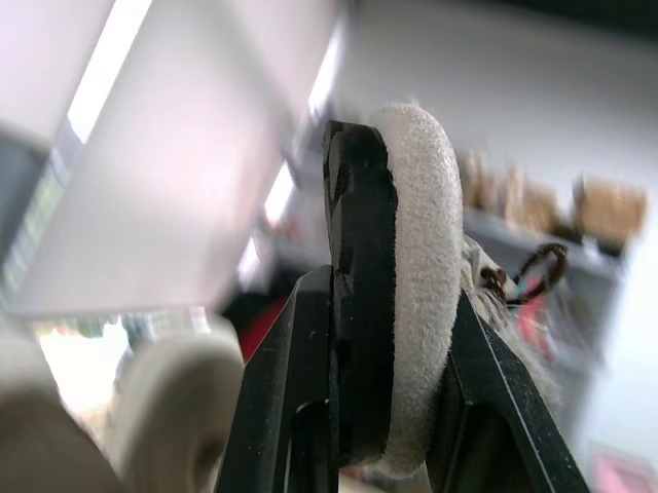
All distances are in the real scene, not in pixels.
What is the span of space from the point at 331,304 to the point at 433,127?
37mm

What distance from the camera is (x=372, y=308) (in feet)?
0.210

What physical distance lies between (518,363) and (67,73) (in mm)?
1126

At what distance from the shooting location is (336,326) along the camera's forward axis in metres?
0.067

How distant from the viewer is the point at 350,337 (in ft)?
0.208

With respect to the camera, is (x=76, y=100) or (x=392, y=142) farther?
(x=76, y=100)

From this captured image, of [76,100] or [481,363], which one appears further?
[76,100]

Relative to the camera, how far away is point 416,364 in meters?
0.062

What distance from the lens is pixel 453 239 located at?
6.4cm

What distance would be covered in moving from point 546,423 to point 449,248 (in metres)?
0.028

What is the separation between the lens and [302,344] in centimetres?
6.3

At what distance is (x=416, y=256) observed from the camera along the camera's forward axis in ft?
0.208

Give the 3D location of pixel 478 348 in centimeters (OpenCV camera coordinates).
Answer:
(2.3, 1.6, 6.4)

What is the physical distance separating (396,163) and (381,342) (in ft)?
0.103

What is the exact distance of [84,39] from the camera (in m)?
0.917

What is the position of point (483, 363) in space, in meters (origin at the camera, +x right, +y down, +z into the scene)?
(0.023, 0.018, 0.061)

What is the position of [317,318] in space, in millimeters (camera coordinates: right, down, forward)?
(-2, 12, 69)

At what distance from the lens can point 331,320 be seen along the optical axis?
0.227ft

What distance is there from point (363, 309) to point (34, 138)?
108.7 centimetres

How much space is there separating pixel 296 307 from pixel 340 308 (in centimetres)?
1.0
